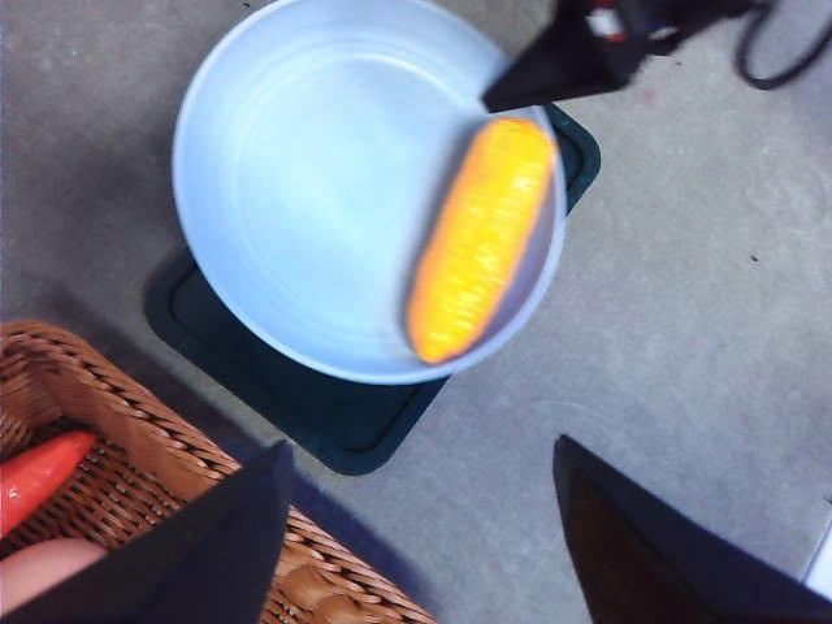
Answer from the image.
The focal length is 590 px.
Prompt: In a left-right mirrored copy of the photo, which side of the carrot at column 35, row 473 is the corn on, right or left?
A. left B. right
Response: A

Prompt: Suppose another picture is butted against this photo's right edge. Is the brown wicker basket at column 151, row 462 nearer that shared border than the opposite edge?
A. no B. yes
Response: A

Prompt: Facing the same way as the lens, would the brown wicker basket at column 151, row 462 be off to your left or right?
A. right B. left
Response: B

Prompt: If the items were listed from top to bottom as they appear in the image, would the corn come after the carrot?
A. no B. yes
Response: A

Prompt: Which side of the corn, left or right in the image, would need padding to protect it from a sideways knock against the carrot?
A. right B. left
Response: B

